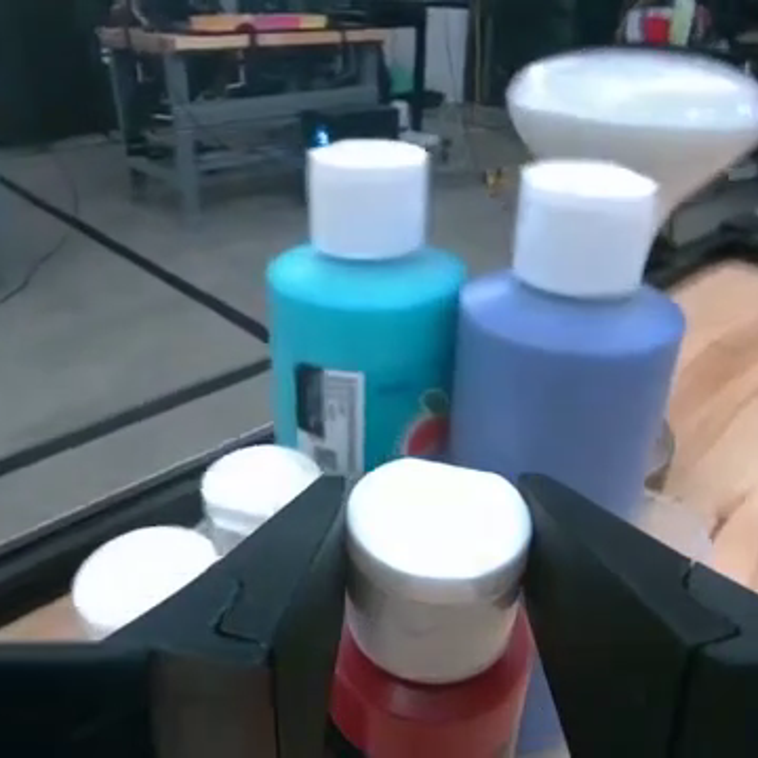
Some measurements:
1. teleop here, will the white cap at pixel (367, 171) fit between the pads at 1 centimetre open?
No
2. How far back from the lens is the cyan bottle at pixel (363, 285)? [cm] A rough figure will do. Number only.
15
